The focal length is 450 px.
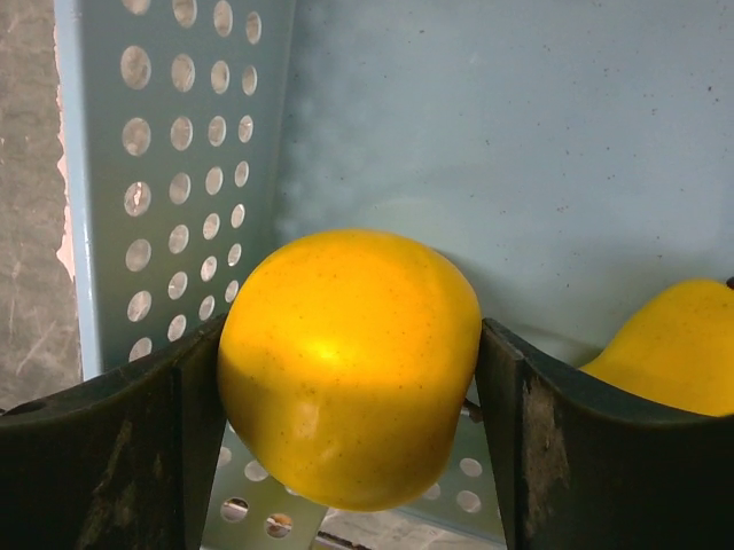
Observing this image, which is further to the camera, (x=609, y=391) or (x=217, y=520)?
(x=217, y=520)

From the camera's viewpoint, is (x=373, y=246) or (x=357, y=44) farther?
(x=357, y=44)

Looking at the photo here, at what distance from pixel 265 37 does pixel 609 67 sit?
0.346ft

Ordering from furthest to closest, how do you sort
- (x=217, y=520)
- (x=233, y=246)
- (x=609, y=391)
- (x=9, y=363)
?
(x=9, y=363) → (x=233, y=246) → (x=217, y=520) → (x=609, y=391)

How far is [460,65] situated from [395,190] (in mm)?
46

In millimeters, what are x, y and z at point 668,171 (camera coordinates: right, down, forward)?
(92, -32, 141)

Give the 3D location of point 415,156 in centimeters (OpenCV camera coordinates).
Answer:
(1.4, -4.0, 15.7)

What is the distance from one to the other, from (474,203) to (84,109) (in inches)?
4.55

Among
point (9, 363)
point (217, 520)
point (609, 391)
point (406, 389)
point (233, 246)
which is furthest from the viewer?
point (9, 363)

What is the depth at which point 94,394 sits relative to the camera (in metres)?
0.078

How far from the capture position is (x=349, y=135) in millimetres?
160

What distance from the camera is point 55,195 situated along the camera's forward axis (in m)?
0.199

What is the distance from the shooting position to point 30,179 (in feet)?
0.654

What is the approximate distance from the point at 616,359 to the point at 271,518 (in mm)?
116

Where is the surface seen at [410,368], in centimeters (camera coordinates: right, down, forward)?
(0.8, 2.2, 10.2)

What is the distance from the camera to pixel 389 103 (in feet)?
0.503

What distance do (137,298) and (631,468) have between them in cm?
11.5

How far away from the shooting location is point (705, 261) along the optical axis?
146 mm

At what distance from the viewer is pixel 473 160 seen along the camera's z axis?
0.153 meters

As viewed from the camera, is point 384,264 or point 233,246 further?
point 233,246

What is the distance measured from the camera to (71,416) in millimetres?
63

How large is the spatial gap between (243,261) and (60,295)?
121 mm

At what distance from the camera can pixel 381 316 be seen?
0.104m
